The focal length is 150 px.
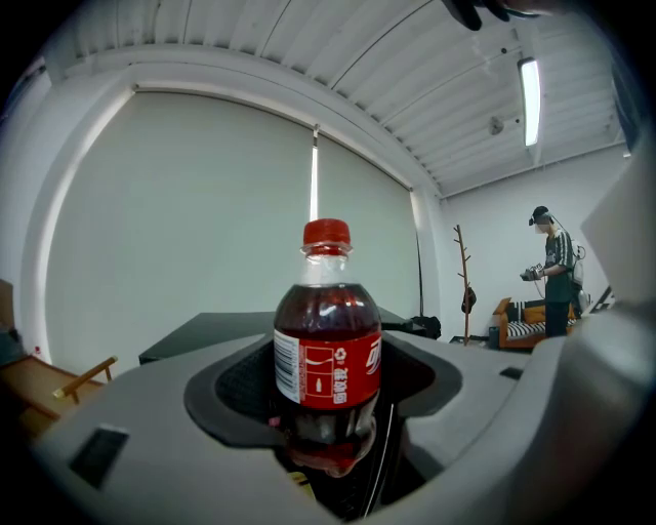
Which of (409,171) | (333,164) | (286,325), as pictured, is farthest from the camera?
(409,171)

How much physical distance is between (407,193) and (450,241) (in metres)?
1.374

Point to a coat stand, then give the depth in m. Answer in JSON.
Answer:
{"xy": [464, 272], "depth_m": 1.419}

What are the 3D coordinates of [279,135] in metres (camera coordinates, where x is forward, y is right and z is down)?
(1.040, -0.399, -1.027)

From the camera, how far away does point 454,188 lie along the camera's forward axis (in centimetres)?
243.8

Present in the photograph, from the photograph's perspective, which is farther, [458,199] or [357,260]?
[458,199]

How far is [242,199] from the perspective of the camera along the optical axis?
33.21 inches

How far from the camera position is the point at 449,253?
97.18 inches

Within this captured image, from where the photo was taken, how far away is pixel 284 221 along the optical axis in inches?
39.11

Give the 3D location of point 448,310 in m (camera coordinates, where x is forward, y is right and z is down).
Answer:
(2.089, 1.970, 0.817)

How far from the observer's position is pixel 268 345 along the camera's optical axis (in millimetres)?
73

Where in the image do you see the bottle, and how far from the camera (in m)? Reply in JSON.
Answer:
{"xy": [328, 354], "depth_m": 0.058}

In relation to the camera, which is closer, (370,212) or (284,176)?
(284,176)

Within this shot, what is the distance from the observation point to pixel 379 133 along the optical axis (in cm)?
147.9

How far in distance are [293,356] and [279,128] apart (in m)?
1.577

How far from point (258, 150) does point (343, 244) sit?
1.266 m

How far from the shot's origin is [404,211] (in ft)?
6.701

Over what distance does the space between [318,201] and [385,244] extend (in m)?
0.893

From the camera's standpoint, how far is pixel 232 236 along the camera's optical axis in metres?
0.790
